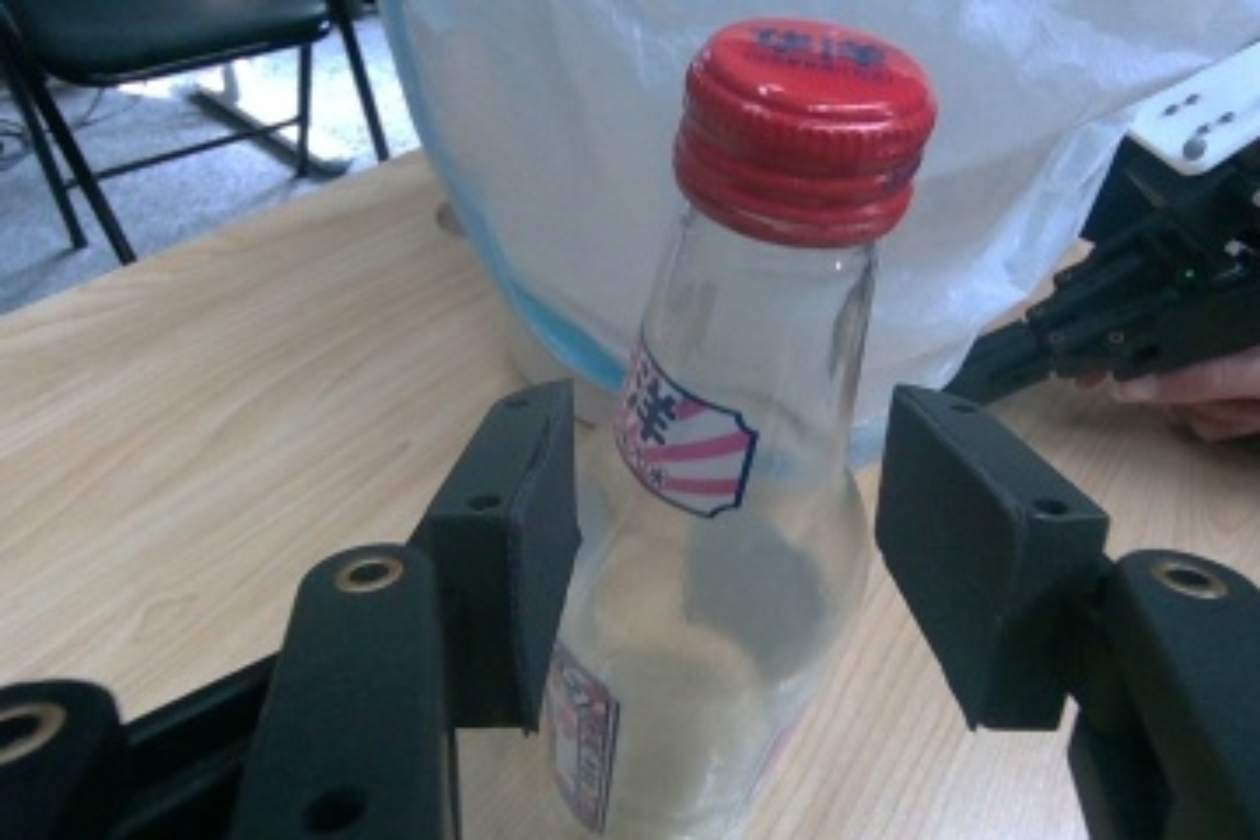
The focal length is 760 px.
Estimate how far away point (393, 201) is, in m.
0.430
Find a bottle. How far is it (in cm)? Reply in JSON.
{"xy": [726, 551], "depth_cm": 9.7}
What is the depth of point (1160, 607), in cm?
6.5
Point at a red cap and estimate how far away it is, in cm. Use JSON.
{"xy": [806, 110], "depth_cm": 7.6}
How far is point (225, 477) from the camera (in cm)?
28.8
